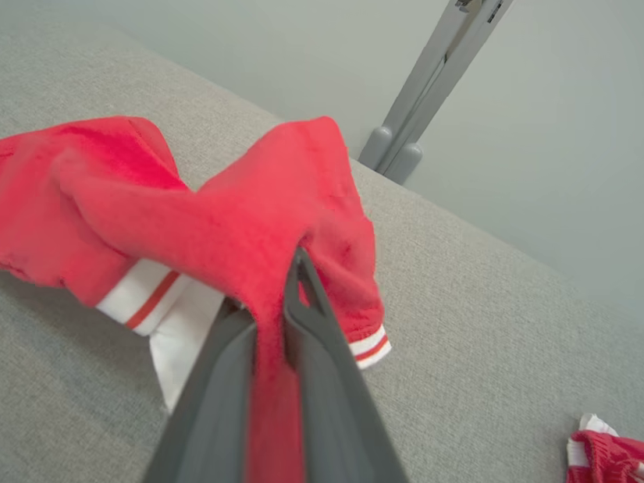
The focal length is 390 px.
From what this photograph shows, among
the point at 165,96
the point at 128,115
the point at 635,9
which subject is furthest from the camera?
the point at 635,9

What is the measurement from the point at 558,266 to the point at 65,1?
1227 mm

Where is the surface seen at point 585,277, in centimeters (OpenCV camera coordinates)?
(48.4, 6.5, 78.9)

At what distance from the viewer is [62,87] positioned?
0.347m

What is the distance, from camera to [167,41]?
794 mm

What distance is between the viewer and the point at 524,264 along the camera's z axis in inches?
17.75

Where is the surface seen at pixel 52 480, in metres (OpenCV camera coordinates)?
(-0.145, 0.131, 0.189)

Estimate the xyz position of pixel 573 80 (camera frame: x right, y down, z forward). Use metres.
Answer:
(0.359, -0.232, 0.596)

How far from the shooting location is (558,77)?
601 millimetres

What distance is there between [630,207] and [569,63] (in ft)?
0.853

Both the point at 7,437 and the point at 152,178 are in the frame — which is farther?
the point at 152,178

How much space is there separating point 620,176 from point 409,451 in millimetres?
609

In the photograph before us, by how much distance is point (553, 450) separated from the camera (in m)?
0.310

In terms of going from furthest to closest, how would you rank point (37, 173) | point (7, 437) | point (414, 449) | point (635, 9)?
point (635, 9) → point (414, 449) → point (37, 173) → point (7, 437)

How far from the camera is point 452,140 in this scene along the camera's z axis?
720 millimetres

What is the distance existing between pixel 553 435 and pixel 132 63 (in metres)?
0.542

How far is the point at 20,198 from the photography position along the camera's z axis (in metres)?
0.229

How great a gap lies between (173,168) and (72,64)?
20.2 centimetres

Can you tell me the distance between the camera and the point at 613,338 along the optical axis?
1.394 feet

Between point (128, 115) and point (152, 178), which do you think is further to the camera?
point (128, 115)

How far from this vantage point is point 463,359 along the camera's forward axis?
327 millimetres

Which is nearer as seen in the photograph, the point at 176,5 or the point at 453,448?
the point at 453,448
